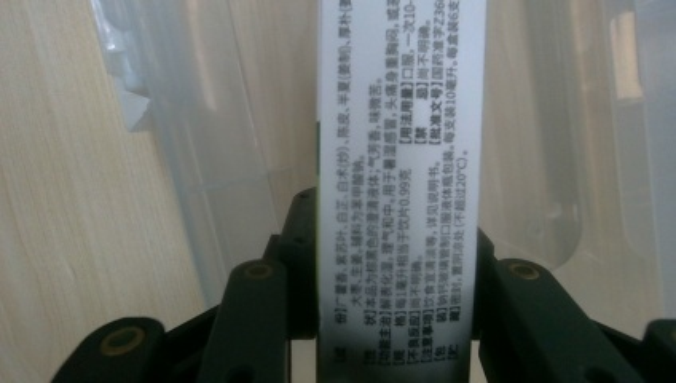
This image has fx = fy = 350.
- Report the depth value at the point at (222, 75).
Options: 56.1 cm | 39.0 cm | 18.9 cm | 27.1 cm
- 18.9 cm
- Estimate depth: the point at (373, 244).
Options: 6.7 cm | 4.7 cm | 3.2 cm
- 6.7 cm
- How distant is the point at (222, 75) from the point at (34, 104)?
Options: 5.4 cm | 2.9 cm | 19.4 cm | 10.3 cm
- 10.3 cm
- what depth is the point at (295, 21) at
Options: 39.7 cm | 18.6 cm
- 18.6 cm
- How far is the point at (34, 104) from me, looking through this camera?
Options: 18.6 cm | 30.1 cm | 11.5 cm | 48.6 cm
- 18.6 cm
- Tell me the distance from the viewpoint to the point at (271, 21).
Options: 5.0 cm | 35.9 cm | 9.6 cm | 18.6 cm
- 18.6 cm
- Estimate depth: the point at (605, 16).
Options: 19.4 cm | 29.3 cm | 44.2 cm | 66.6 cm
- 19.4 cm
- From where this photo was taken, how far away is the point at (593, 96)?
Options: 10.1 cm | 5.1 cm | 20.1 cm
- 20.1 cm
